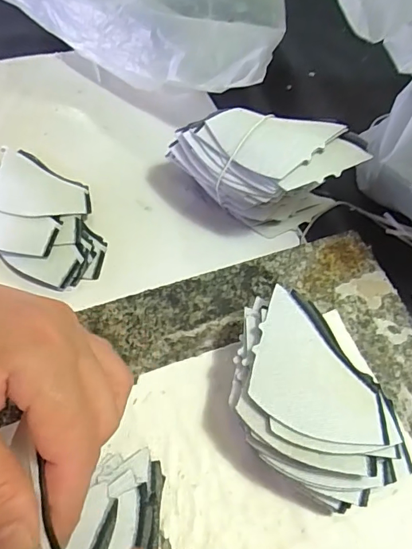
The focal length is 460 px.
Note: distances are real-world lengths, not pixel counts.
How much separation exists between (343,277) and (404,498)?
143 millimetres

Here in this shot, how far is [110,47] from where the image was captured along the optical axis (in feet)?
1.353

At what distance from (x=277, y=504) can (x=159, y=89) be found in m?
0.347

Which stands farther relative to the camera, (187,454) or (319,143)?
(319,143)

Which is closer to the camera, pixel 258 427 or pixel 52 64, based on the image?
pixel 258 427

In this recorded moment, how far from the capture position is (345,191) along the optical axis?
0.413 m

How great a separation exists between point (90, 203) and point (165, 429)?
19.2 centimetres

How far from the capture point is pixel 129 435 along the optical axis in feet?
0.861

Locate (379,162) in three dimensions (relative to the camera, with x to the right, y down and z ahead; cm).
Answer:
(12.0, -7.7, 31.8)

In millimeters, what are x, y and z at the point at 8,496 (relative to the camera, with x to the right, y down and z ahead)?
(-70, 79, 162)

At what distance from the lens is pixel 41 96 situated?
1.422 feet

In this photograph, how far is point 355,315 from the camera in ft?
1.034

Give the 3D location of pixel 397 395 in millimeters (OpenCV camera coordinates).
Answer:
(122, 77, 291)

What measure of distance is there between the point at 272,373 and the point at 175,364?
0.072 meters

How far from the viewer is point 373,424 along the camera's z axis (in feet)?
0.762

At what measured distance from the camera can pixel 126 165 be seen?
39.8 cm

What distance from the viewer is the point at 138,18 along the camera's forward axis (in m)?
0.391

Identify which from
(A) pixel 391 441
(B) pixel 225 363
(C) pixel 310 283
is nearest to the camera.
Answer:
(A) pixel 391 441

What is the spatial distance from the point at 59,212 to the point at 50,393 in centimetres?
21.3

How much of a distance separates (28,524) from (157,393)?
118 millimetres

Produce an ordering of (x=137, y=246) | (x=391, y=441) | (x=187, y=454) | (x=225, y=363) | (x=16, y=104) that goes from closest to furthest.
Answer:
(x=391, y=441), (x=187, y=454), (x=225, y=363), (x=137, y=246), (x=16, y=104)

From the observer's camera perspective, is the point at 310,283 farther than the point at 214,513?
Yes

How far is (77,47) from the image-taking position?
43.1 centimetres
